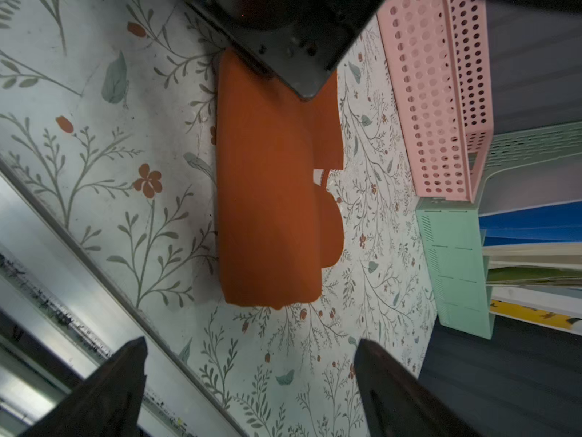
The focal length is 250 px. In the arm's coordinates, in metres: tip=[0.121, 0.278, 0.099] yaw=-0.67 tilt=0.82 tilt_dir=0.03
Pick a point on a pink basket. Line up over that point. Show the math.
Pink basket: pixel (436, 58)
Going straight down, the gripper lands at: (172, 297)
Offset right in the image ~ 0.344 m
Offset up in the image ~ 0.263 m
Image right, in the arm's axes = (cos(yaw), sin(yaw)) = (cos(-0.67), sin(-0.67)) = (0.784, -0.621)
Image up, in the arm's axes = (-sin(yaw), cos(yaw)) = (0.621, 0.784)
Move = offset right * image right + offset up * image up = 0.344 * (0.784, -0.621) + 0.263 * (0.621, 0.784) = (0.433, -0.007) m
Target = tip + move = (0.121, 0.278) + (0.433, -0.007) = (0.554, 0.271) m
Length of the move = sqrt(0.433**2 + (-0.007)**2) = 0.433 m
Lined up before moving (within 0.02 m)? 0.433 >= 0.02, so no
